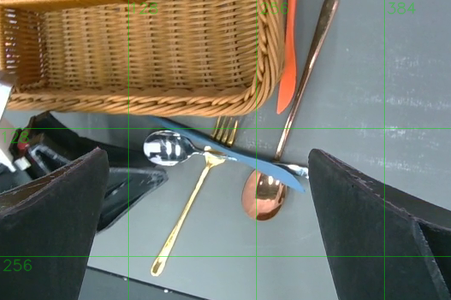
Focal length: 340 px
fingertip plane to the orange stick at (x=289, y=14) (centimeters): 17.2
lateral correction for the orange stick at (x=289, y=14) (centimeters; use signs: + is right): 6.8
